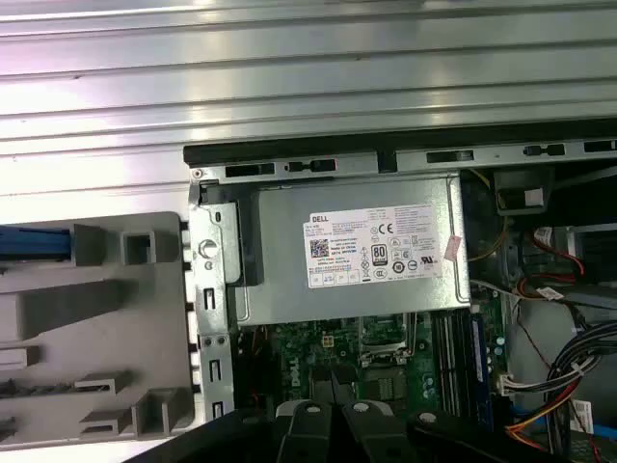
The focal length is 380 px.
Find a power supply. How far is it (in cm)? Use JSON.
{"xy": [348, 252], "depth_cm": 22.0}
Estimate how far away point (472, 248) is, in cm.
37.1
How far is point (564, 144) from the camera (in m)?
0.216
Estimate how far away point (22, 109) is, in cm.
37.9
